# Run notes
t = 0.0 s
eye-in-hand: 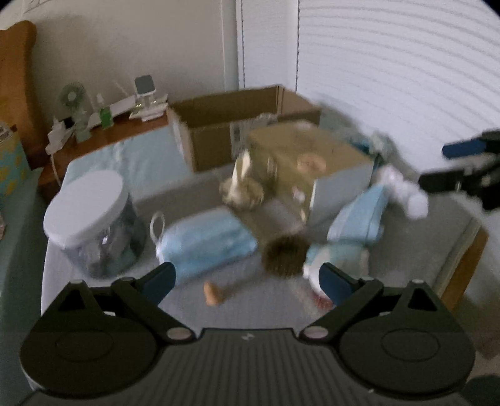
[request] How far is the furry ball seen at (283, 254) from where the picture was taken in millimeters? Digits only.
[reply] 205
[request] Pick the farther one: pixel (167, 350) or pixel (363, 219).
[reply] pixel (363, 219)
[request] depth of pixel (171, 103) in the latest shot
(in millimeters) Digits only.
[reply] 356
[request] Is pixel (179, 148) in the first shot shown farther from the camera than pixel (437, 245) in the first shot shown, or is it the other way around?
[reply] pixel (179, 148) in the first shot shown
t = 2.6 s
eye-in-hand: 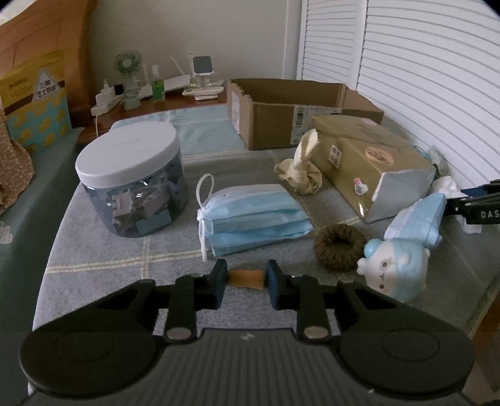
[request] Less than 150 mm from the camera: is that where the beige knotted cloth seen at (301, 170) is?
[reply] No.
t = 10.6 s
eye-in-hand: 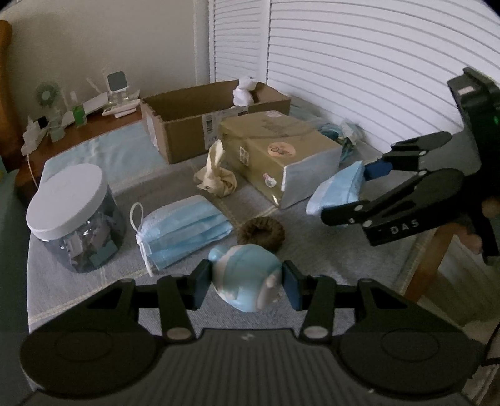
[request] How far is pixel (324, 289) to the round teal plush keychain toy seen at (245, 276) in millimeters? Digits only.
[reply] 50
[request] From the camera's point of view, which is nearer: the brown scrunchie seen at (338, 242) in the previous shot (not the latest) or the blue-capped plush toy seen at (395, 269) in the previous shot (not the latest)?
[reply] blue-capped plush toy
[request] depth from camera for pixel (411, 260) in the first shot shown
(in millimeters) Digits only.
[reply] 196
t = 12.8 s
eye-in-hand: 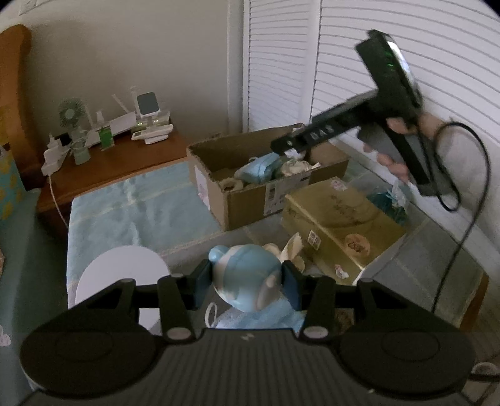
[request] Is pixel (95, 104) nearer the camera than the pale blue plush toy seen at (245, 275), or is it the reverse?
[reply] pale blue plush toy seen at (245, 275)
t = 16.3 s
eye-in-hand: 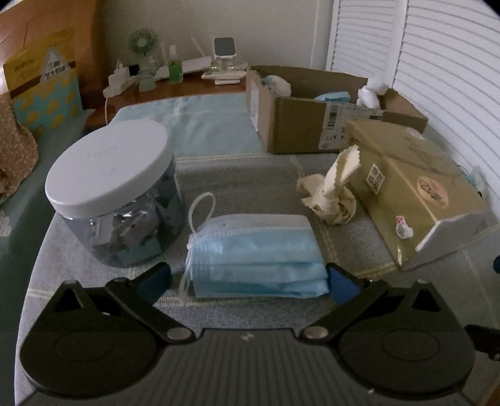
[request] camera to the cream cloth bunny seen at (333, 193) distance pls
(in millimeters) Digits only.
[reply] 153
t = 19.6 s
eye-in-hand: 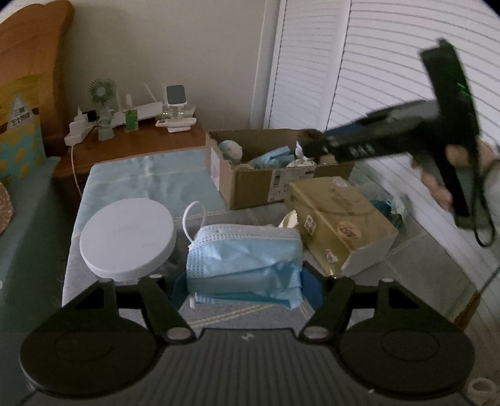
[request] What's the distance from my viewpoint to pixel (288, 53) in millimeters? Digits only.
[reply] 746
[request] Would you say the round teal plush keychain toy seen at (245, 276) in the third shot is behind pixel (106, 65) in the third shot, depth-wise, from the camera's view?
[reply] No.
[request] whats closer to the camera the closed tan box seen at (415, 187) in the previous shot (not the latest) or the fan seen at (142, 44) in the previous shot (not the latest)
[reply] closed tan box
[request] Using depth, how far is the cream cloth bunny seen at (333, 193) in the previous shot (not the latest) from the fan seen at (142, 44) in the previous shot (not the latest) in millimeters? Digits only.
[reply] 710
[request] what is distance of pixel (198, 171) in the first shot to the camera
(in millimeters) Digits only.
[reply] 322
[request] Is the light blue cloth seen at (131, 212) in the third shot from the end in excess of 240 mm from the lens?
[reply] Yes.
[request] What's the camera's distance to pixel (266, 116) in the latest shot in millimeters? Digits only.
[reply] 1024
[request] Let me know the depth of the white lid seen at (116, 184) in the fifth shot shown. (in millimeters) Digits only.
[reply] 110
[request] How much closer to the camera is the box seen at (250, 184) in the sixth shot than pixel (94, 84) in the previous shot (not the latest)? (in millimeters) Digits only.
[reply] 249
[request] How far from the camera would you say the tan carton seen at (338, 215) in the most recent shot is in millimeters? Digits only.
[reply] 254
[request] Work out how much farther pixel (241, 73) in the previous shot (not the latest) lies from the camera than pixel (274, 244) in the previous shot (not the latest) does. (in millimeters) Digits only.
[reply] 471
